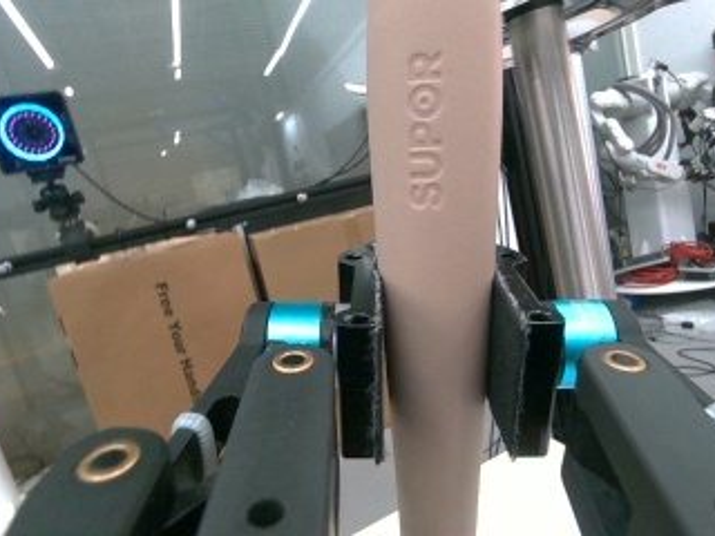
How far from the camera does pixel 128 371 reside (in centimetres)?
169.5

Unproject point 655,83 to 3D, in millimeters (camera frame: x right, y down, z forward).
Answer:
(1588, -982, 2495)

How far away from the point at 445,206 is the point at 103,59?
2801mm

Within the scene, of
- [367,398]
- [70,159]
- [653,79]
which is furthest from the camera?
[653,79]

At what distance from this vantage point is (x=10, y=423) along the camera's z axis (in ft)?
7.768

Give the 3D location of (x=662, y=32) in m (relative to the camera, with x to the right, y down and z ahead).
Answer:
(1.907, -1.475, 2.925)

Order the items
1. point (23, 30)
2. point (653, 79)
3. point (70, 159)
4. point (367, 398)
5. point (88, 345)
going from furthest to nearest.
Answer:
point (653, 79)
point (23, 30)
point (88, 345)
point (70, 159)
point (367, 398)

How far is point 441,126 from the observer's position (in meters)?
0.079

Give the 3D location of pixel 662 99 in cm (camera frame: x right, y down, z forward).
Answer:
(160.7, -88.9, 246.8)

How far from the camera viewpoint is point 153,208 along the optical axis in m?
2.524

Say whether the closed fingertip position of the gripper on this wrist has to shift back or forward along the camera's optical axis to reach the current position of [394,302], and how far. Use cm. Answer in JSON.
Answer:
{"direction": "back", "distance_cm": 2.1}

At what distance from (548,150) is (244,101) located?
2714 millimetres

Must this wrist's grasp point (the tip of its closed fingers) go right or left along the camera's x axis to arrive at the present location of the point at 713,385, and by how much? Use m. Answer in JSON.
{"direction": "right", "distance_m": 1.278}

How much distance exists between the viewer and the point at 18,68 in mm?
2263

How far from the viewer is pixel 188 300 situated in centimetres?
174.4

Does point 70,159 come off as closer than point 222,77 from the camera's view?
Yes

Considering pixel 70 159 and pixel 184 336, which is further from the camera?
pixel 184 336

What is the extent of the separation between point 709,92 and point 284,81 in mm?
2358

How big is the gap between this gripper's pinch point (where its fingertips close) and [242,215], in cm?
101.7

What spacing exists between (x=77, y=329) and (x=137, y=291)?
0.219 metres

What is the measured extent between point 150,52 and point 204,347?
1.604 meters

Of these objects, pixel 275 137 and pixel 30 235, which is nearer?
pixel 30 235

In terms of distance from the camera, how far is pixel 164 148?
8.273ft

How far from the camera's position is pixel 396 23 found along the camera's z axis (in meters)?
0.076

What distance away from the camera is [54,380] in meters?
2.420

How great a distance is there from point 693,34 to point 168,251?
10.315 feet

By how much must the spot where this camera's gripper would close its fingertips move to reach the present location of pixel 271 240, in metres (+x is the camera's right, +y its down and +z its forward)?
(-0.337, -0.112, 1.745)
